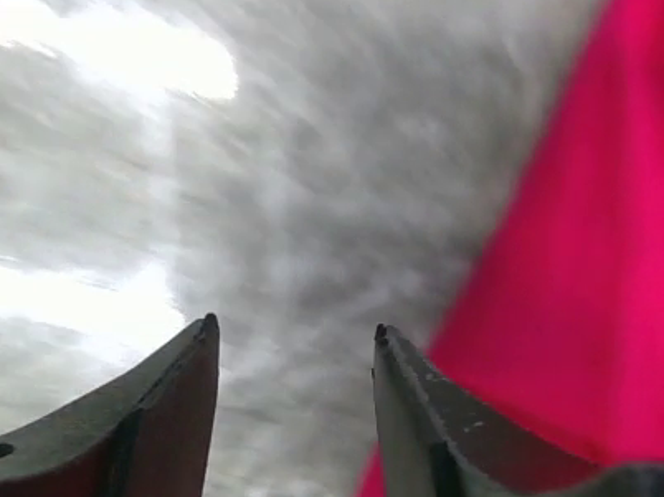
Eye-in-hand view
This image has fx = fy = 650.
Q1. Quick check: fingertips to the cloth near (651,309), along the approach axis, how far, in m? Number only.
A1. 0.039

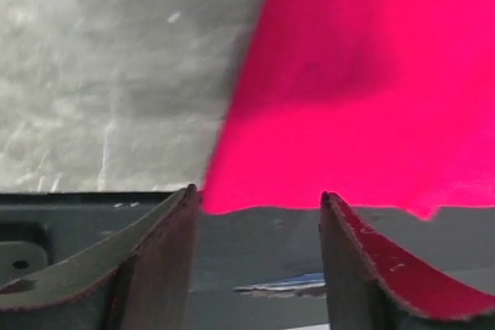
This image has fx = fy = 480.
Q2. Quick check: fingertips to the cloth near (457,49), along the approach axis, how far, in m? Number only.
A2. 0.067

